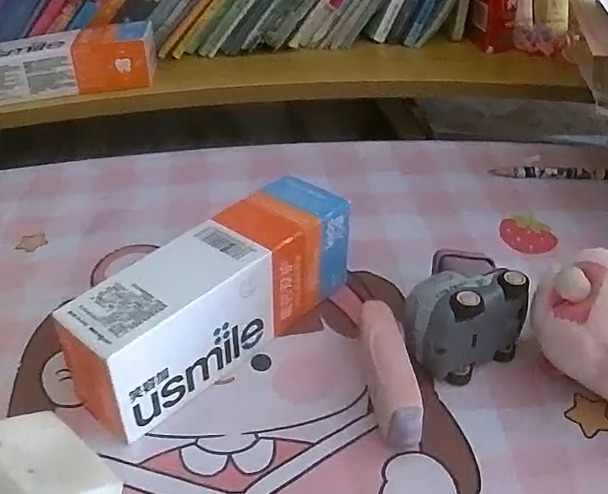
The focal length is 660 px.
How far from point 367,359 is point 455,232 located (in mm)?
141

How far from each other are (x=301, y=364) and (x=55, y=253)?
0.566 ft

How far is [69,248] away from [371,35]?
1.056 feet

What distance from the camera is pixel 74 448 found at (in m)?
0.222

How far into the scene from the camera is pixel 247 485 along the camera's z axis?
245 millimetres

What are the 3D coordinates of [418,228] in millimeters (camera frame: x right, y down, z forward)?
(69, -12, 392)

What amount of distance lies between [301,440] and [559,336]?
121 mm

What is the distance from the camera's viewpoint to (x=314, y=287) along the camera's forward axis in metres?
0.324

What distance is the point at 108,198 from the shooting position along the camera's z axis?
42.3cm

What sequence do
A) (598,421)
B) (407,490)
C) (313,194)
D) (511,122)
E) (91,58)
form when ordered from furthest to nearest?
(511,122) > (91,58) > (313,194) > (598,421) > (407,490)

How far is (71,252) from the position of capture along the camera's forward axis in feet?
1.226

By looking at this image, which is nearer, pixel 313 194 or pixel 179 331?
pixel 179 331

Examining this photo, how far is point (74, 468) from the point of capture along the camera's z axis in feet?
0.694

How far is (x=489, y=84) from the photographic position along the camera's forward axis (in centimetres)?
49.8

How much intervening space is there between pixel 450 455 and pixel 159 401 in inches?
4.90

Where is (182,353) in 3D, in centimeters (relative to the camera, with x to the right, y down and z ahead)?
(-4.9, 4.3, 26.2)

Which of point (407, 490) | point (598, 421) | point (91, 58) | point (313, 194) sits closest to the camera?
point (407, 490)

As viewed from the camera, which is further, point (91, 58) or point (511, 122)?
point (511, 122)

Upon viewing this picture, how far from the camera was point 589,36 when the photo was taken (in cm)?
40.0

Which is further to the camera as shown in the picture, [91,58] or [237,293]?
[91,58]

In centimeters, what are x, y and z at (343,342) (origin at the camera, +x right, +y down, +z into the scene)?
(1.9, 4.5, 31.3)

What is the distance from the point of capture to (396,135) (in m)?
0.614
